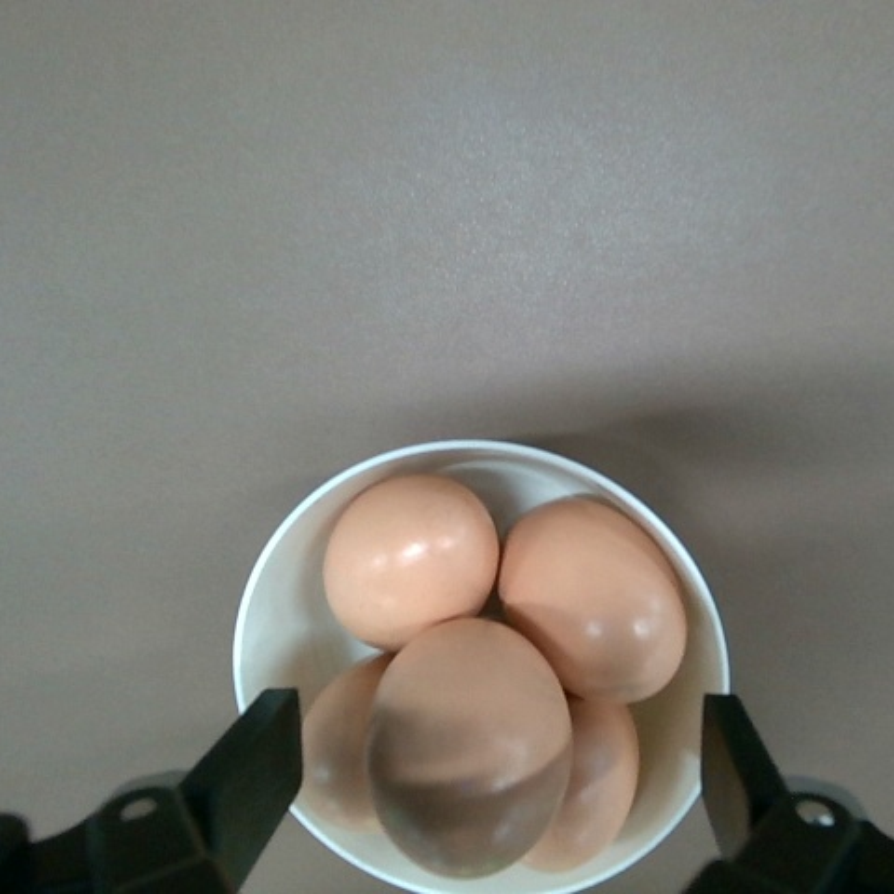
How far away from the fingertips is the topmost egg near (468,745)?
21 mm.
